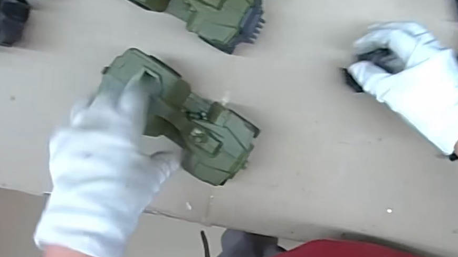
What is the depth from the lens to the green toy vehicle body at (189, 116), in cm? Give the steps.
Opposite edges: (104, 68), (245, 165)
Physical span parallel to the image plane ≈ 18.9 cm
Span in pixels = √((245 - 104)² + (165 - 68)²) = 171 px
Focal length ≈ 410 px
Distance from the camera = focal length × physical span / span in pixels = 410 × 18.9 / 171 = 45.3 cm
